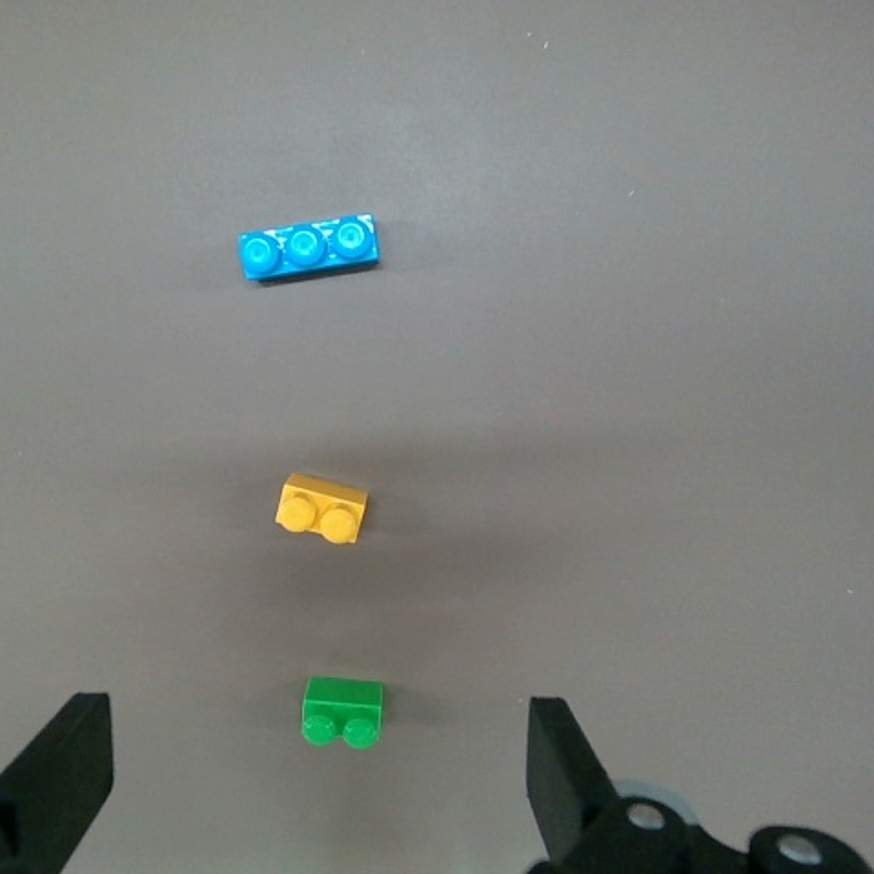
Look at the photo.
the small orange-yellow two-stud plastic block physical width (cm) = 4.2
